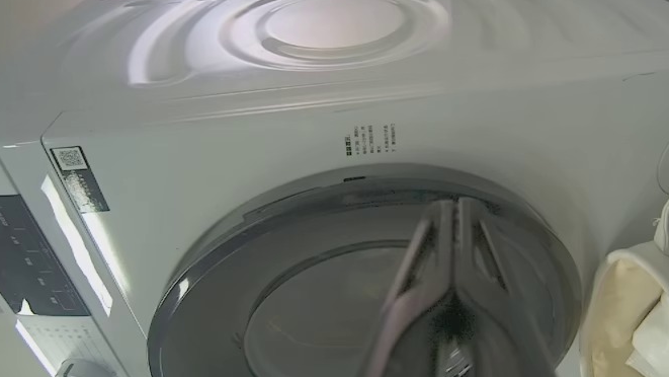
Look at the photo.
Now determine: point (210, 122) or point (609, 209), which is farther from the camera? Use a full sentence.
Between point (210, 122) and point (609, 209), the object deeper in the scene is point (609, 209).
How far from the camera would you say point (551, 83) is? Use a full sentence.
From the look of it, point (551, 83) is 43.5 centimetres from the camera.
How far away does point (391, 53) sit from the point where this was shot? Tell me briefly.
The range from the camera to point (391, 53) is 50.3 centimetres.
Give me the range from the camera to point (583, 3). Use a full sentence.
Relative to the camera, point (583, 3) sits at a depth of 59.2 centimetres.
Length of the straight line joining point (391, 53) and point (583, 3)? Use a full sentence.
The direct distance between point (391, 53) and point (583, 3) works out to 30.3 centimetres.
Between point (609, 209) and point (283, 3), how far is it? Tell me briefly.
Point (283, 3) and point (609, 209) are 47.0 centimetres apart.
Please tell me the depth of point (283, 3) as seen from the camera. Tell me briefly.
Measured from the camera, point (283, 3) is 63.9 centimetres away.
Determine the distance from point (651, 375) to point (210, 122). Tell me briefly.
The distance from point (651, 375) to point (210, 122) is 61.8 centimetres.
